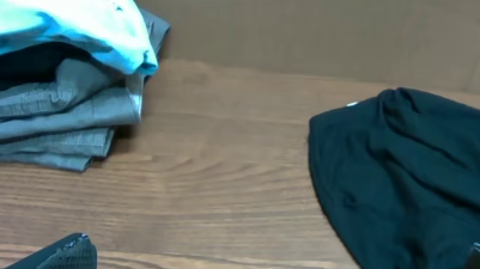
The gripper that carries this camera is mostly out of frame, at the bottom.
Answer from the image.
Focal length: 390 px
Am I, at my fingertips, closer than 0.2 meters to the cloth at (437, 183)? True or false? False
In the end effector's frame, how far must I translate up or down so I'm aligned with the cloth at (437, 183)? Down: 0.157 meters
